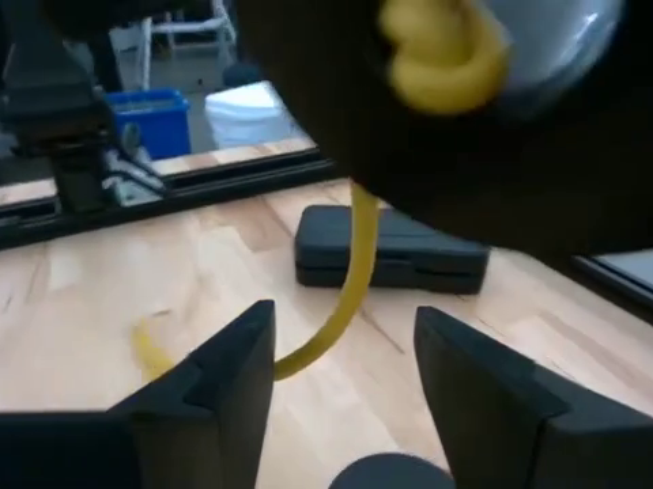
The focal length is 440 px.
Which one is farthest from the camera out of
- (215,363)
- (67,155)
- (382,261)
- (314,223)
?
(67,155)

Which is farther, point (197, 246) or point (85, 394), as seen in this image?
point (197, 246)

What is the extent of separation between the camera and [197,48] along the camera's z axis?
4037 mm

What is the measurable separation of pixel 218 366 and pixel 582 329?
0.334 m

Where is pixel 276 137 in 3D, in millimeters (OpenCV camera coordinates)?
(-180, -384, 1576)

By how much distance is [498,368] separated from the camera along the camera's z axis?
7.4 centimetres

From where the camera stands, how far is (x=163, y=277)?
1.242 ft

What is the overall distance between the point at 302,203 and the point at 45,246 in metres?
0.270

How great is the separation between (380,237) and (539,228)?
309mm

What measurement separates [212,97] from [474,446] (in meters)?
1.629

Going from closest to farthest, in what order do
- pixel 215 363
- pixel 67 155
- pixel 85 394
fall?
pixel 215 363 < pixel 85 394 < pixel 67 155

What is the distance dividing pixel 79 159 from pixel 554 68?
1.525 ft

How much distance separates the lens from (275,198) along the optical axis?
519mm

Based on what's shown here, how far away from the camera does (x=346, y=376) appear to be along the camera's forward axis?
287 mm

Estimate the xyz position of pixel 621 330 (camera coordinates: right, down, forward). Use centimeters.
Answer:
(21.5, 6.3, 32.9)

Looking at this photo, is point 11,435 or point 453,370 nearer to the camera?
point 11,435

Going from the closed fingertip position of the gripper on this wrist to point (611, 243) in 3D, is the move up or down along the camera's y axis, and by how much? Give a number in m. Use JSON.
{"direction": "up", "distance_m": 0.019}

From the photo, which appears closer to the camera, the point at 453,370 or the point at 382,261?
the point at 453,370

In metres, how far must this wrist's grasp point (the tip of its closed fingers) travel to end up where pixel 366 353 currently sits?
0.205

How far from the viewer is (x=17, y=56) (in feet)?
1.156

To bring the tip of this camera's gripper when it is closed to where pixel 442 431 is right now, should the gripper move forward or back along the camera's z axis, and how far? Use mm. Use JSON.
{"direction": "back", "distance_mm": 20}

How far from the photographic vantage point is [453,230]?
0.066 metres

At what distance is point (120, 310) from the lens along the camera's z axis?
0.340 metres

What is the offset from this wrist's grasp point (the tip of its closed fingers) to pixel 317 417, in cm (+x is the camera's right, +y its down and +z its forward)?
(-1.1, 8.4, 15.0)

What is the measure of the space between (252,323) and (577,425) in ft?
0.190

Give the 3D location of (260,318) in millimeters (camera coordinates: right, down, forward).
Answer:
(-14, 16, 93)

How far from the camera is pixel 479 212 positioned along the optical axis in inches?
2.41
